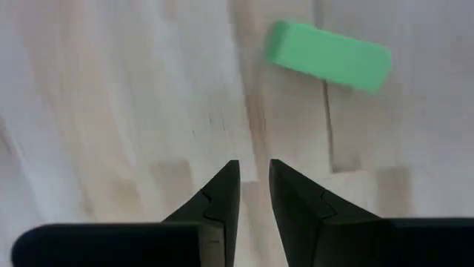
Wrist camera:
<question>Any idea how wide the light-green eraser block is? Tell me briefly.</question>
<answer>The light-green eraser block: about 0.8 inches.</answer>
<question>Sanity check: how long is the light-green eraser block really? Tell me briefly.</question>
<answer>Probably 2.4 inches.</answer>
